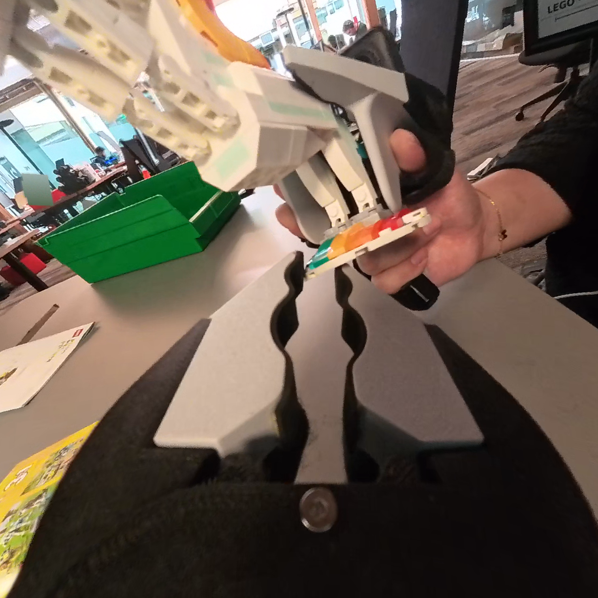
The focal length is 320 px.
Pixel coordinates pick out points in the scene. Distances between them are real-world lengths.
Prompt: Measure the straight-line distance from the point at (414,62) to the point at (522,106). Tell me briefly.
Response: I get 2339 millimetres.

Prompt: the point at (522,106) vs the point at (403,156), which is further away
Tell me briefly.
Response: The point at (522,106) lies farther out.

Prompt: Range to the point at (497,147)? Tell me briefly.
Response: Depth: 2147 millimetres.

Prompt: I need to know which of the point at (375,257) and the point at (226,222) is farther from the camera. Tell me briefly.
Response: The point at (226,222) is further.

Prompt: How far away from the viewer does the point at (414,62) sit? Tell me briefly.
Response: It's about 851 millimetres away.

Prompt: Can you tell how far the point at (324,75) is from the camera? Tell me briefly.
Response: About 110 millimetres.

